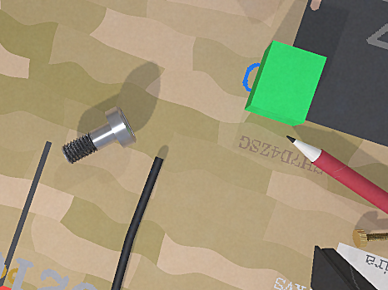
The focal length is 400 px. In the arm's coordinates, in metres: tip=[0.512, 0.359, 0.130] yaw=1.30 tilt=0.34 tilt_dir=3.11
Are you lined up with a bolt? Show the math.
Bolt: pixel (101, 136)
Spot straight below the gripper: (160, 217)
Gap right in the picture: about -0.030 m
Gap up in the picture: about 0.047 m
Picture right, in the arm's axes = (cos(yaw), sin(yaw)) = (cos(1.30), sin(1.30)) = (0.267, 0.964)
Picture up, in the arm's axes = (-sin(yaw), cos(yaw)) = (-0.964, 0.267)
Move = gap right * picture right + gap up * picture up = -0.030 * (0.267, 0.964) + 0.047 * (-0.964, 0.267) = (-0.053, -0.016) m
New position = tip + move = (0.512, 0.359) + (-0.053, -0.016) = (0.459, 0.343) m
Distance to move = sqrt((-0.053)^2 + (-0.016)^2) = 0.055 m
Lined up (within 0.02 m)? 0.055 >= 0.02, so no
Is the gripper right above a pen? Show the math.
Pen: pixel (358, 184)
Spot straight below the gripper: (160, 217)
Gap right in the picture: about 0.107 m
Gap up in the picture: about 0.016 m
Picture right, in the arm's axes = (cos(yaw), sin(yaw)) = (cos(1.30), sin(1.30)) = (0.267, 0.964)
Picture up, in the arm's axes = (-sin(yaw), cos(yaw)) = (-0.964, 0.267)
Move = gap right * picture right + gap up * picture up = 0.107 * (0.267, 0.964) + 0.016 * (-0.964, 0.267) = (0.013, 0.107) m
New position = tip + move = (0.512, 0.359) + (0.013, 0.107) = (0.525, 0.466) m
Distance to move = sqrt(0.013^2 + 0.107^2) = 0.108 m
Lined up (within 0.02 m)? 0.108 >= 0.02, so no
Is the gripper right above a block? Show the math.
Block: pixel (285, 83)
Spot straight below the gripper: (160, 217)
Gap right in the picture: about 0.069 m
Gap up in the picture: about 0.071 m
Picture right, in the arm's axes = (cos(yaw), sin(yaw)) = (cos(1.30), sin(1.30)) = (0.267, 0.964)
Picture up, in the arm's axes = (-sin(yaw), cos(yaw)) = (-0.964, 0.267)
Move = gap right * picture right + gap up * picture up = 0.069 * (0.267, 0.964) + 0.071 * (-0.964, 0.267) = (-0.050, 0.085) m
New position = tip + move = (0.512, 0.359) + (-0.050, 0.085) = (0.462, 0.444) m
Distance to move = sqrt((-0.050)^2 + 0.085^2) = 0.099 m
Lined up (within 0.02 m)? 0.099 >= 0.02, so no
